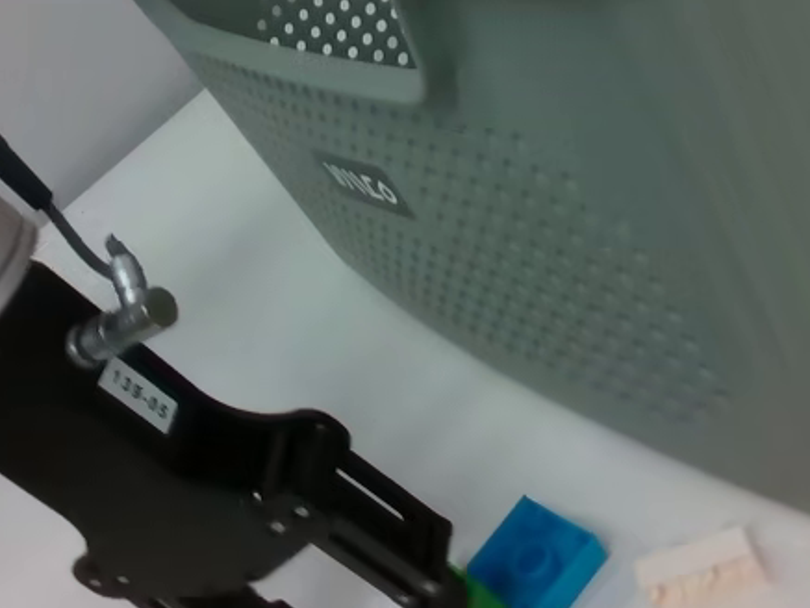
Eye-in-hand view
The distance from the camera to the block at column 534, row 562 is 13.1 in.
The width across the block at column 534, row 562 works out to 1.3 in.
